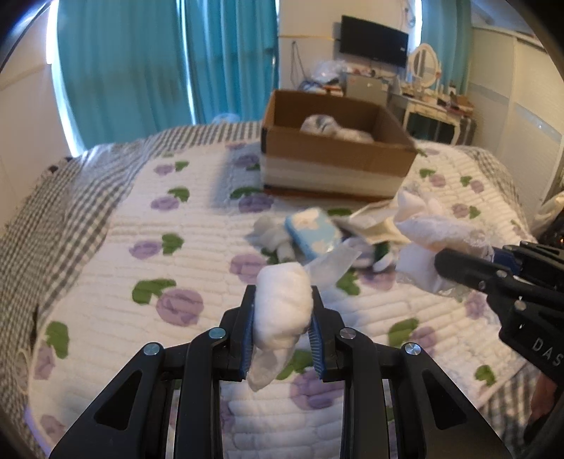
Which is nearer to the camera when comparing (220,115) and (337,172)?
(337,172)

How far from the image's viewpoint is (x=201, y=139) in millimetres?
449

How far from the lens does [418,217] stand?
0.421ft

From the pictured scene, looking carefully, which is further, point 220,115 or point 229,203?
point 220,115

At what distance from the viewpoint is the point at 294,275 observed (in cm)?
10.2

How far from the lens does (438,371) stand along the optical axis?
50 mm

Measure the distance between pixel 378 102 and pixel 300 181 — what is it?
1.813m

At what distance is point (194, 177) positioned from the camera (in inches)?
13.58

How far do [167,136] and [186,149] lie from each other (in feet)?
0.420

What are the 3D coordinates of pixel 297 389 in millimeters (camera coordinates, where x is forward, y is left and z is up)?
(146, -14, -124)

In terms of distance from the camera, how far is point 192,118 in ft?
5.999

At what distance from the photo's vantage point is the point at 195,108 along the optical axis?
179.5cm

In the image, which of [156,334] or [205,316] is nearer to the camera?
[156,334]

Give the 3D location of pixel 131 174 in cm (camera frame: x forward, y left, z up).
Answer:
(34.7, 29.5, 12.6)

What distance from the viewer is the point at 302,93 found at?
339mm

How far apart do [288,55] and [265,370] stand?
2.235m

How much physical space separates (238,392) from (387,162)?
309 mm

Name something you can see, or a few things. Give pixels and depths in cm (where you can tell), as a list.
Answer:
- cardboard box (335,159): 25.8 cm
- grey checked blanket (71,198)
- blue tissue pack (312,233): 24.0 cm
- mirror (427,67)
- white rolled cloth (282,311): 9.0 cm
- grey sock roll (271,233): 25.1 cm
